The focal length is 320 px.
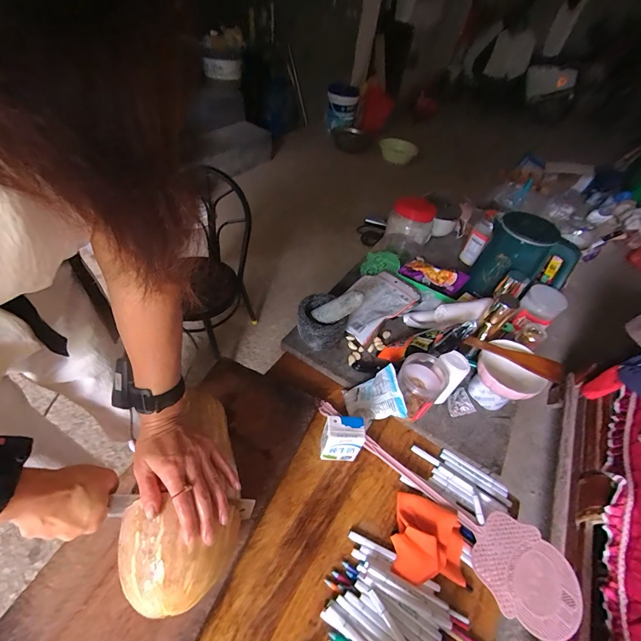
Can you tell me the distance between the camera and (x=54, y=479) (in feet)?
1.10

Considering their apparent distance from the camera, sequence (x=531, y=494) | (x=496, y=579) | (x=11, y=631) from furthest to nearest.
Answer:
(x=531, y=494) → (x=496, y=579) → (x=11, y=631)

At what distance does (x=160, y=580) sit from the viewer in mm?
354

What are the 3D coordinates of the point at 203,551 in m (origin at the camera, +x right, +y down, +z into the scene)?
(-0.136, 0.268, 0.377)

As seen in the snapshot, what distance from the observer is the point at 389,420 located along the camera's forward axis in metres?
0.70

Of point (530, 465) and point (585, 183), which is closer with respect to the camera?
point (530, 465)

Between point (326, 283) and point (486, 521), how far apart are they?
1640 mm

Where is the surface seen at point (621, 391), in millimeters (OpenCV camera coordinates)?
(979, 231, 1057)

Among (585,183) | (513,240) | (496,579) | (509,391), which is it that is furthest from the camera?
(585,183)

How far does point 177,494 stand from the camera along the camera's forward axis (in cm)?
38.1

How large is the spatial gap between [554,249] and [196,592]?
35.23 inches

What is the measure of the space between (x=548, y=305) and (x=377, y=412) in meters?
0.46

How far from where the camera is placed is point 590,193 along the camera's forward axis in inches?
80.24

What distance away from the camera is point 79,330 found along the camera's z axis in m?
0.54

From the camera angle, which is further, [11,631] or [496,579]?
[496,579]

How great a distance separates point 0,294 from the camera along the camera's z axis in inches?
10.07

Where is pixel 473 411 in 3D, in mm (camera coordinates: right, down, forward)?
(331, 197, 703)

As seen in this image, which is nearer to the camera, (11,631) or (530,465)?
(11,631)

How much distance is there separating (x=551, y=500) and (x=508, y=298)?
844mm

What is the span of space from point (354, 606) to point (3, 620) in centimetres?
45.5

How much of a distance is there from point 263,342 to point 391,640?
118.0 cm

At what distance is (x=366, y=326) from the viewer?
0.77 meters

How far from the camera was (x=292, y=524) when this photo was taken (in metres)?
0.55
